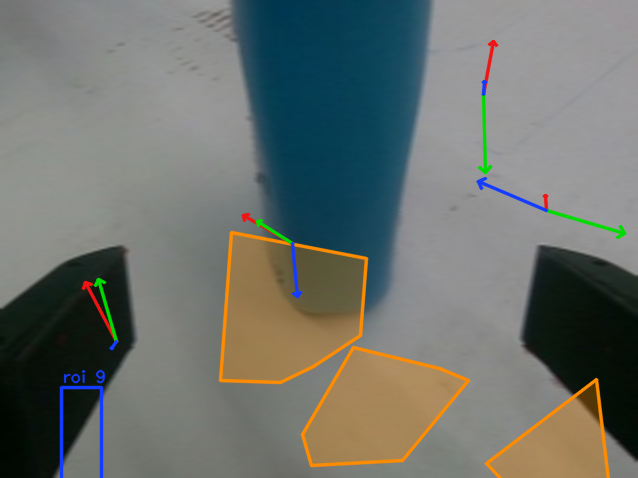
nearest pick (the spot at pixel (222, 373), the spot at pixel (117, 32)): spot at pixel (222, 373)
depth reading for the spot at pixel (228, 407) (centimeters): 20.0
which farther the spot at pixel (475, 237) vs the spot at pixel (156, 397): spot at pixel (475, 237)
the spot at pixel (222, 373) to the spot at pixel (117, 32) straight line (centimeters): 37.9
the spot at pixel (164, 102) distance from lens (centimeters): 34.5
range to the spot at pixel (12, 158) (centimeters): 31.9
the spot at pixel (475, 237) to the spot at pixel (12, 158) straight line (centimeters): 33.8
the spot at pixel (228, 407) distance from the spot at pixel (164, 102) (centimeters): 25.4
